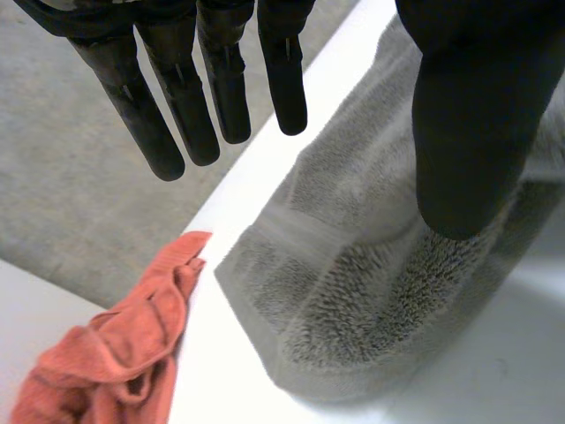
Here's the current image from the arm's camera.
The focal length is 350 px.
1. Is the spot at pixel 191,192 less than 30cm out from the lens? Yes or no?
no
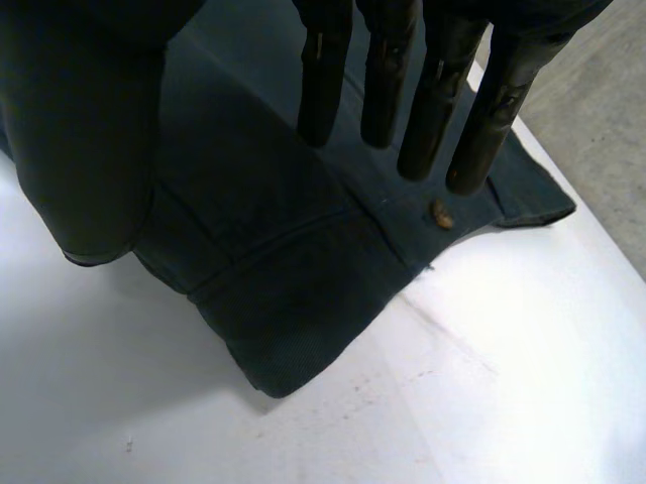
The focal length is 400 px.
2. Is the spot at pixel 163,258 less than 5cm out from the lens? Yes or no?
no
